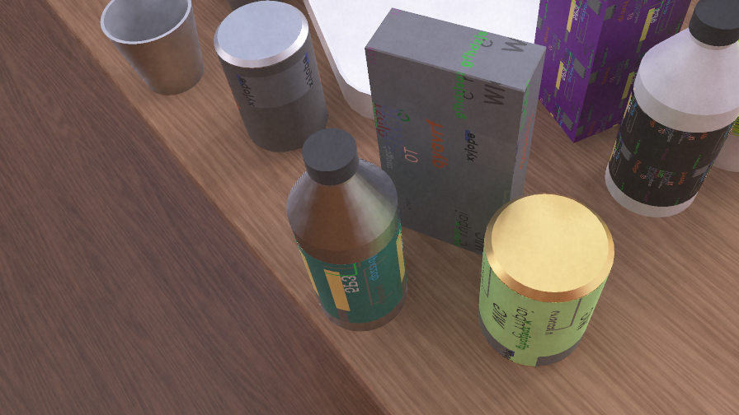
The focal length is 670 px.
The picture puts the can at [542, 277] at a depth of three hundred seventy-eight millimetres.
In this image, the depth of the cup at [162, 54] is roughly five hundred eighty-nine millimetres.
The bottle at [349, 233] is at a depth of three hundred eighty-six millimetres.
